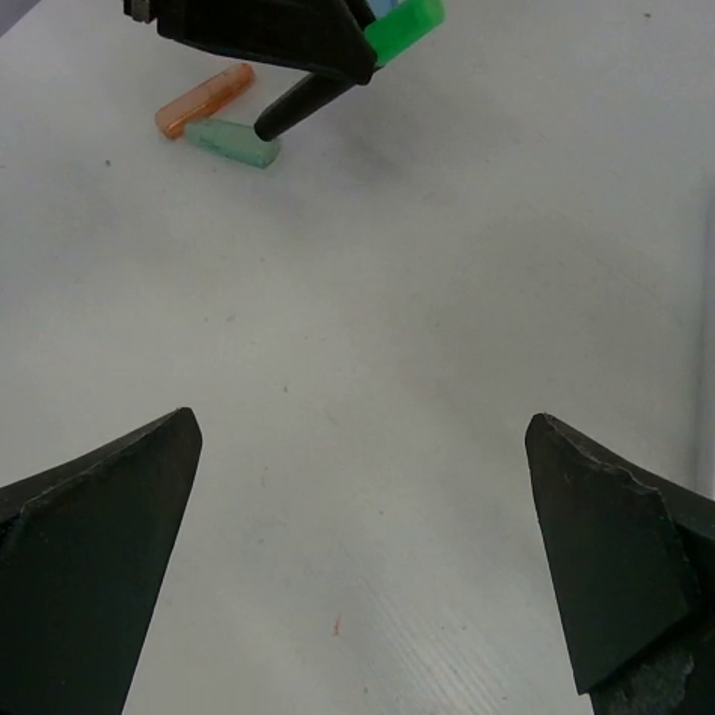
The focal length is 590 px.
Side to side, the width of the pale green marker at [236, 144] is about 2.8 centimetres.
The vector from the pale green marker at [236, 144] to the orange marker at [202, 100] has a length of 5.6 centimetres.
